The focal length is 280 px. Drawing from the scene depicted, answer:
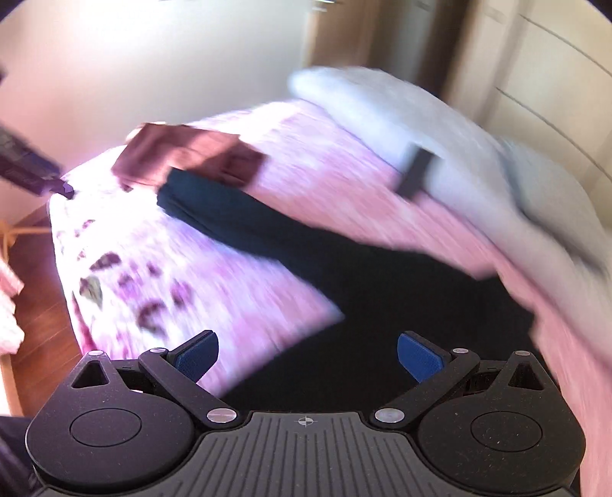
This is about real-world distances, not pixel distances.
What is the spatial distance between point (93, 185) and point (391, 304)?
29.22 inches

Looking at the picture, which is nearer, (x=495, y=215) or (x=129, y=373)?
(x=129, y=373)

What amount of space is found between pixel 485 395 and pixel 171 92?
5.704ft

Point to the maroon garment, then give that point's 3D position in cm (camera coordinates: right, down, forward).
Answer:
(184,153), at (-28.5, -27.7, 63.6)

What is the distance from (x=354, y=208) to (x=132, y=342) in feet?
1.677

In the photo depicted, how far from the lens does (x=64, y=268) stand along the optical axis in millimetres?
444

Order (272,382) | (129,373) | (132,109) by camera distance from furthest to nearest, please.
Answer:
(132,109)
(272,382)
(129,373)

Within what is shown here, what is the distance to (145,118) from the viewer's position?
1.269 m

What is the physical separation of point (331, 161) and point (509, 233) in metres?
0.500

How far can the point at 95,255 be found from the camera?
45.8 cm

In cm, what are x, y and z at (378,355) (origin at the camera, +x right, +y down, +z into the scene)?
(11.9, 13.5, 40.3)

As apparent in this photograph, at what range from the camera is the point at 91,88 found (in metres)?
0.916

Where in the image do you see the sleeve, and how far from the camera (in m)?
(230, 226), 0.506 m

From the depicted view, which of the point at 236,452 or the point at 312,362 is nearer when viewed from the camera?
the point at 236,452

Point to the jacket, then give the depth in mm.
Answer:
[383,306], 459 mm

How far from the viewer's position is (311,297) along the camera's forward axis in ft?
1.509

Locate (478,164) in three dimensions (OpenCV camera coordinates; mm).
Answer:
(498, -281, 653)

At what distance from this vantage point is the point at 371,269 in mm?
498

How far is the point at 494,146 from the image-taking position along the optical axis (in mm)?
772

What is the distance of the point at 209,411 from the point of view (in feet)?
0.194
